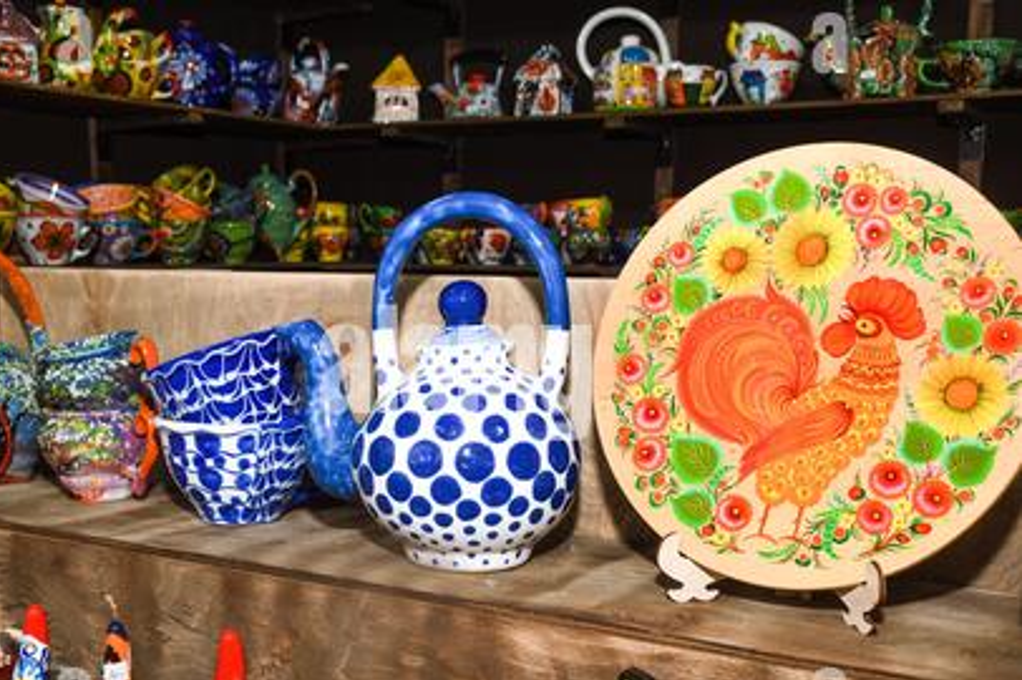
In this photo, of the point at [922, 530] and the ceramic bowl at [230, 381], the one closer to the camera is the point at [922, 530].
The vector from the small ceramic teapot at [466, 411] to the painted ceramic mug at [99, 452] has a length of 1.2 feet.
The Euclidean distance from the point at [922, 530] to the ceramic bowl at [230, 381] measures 1.6 feet.
